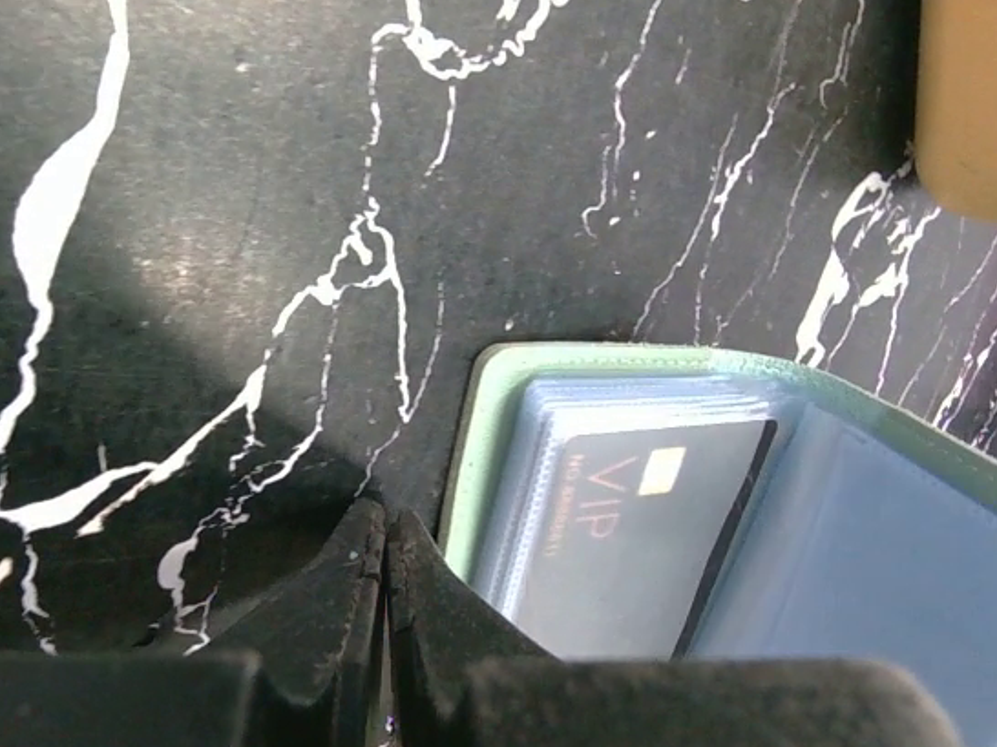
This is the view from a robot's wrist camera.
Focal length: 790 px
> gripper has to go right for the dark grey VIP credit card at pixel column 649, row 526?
Yes
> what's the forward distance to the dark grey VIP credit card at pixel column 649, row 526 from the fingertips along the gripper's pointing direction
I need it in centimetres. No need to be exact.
1
